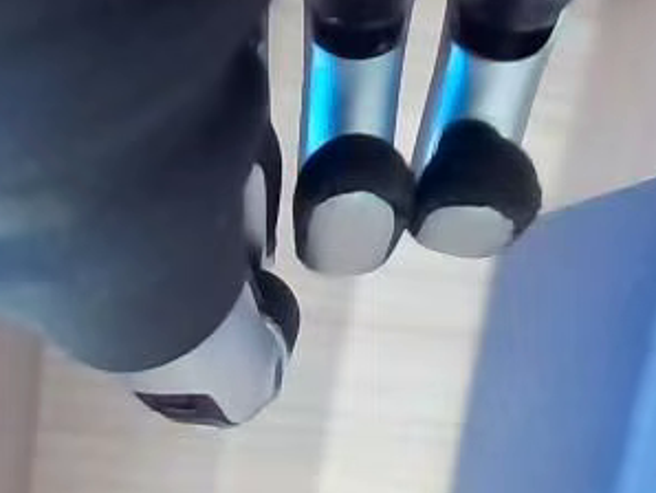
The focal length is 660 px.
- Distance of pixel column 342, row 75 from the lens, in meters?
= 0.119
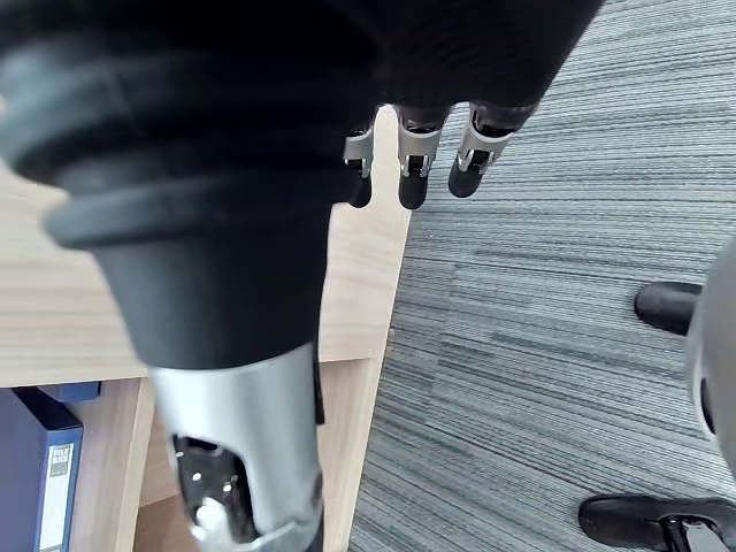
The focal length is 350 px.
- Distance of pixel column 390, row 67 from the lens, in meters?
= 0.067
